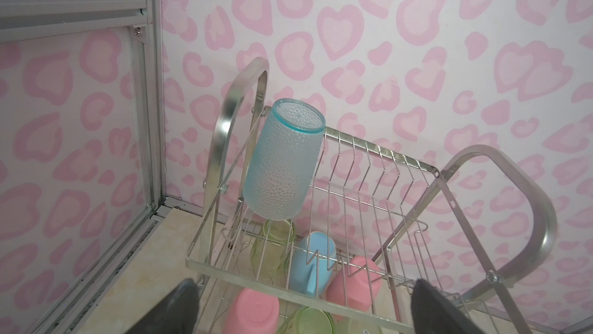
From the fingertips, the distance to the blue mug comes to 32.3 cm.
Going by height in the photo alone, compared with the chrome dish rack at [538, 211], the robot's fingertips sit lower.
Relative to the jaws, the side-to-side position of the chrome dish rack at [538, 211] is 23.4 cm to the right.
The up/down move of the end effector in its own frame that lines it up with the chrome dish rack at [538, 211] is 5.5 cm down.
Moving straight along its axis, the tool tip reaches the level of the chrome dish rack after 11.7 cm.
